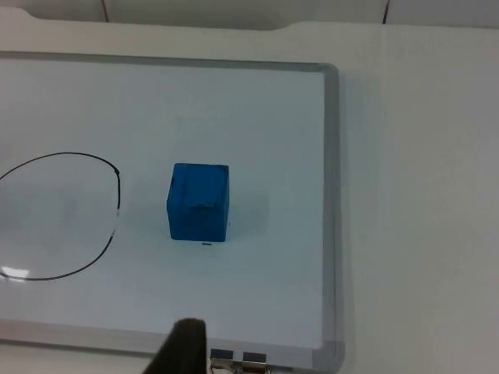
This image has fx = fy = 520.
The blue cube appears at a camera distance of 442 mm.
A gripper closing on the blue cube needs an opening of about 53 mm.
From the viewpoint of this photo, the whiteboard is 538 mm away.
